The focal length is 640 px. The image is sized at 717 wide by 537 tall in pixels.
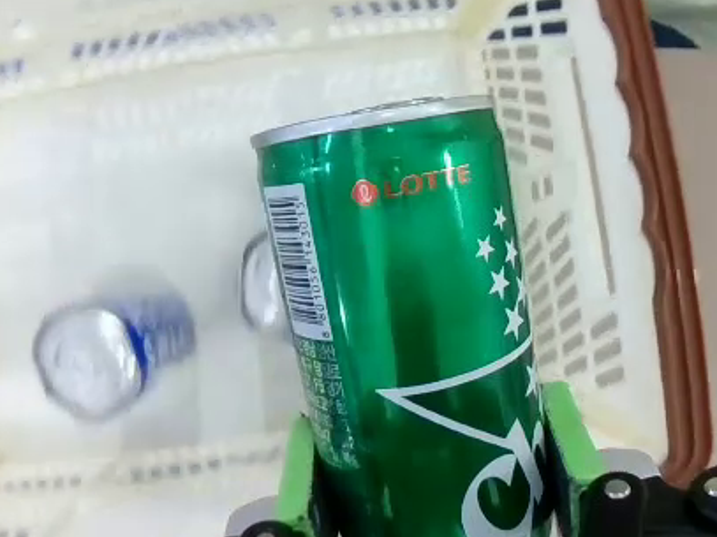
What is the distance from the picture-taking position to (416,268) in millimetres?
108

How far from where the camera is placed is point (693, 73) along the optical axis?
1.398 ft

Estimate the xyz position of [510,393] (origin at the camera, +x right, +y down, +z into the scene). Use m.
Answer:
(0.028, 0.024, 0.116)

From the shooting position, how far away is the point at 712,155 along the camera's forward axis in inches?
16.78

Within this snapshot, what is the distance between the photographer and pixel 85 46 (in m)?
0.321

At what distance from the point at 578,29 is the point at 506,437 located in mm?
188

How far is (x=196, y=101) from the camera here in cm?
39.0

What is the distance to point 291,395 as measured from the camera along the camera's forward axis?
15.44 inches

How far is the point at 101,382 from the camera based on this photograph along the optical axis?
0.258 m

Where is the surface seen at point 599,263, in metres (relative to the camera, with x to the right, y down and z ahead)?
(0.105, -0.001, 0.265)

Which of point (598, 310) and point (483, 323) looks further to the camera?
point (598, 310)

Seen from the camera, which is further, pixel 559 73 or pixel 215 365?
pixel 215 365

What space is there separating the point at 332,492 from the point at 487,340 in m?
0.047

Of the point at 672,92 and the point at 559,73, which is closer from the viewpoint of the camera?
the point at 559,73

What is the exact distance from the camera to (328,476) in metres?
0.128

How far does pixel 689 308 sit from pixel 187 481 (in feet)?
0.865

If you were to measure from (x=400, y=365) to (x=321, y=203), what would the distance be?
31 millimetres

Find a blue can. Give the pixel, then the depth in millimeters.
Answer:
(115, 351), 259 millimeters
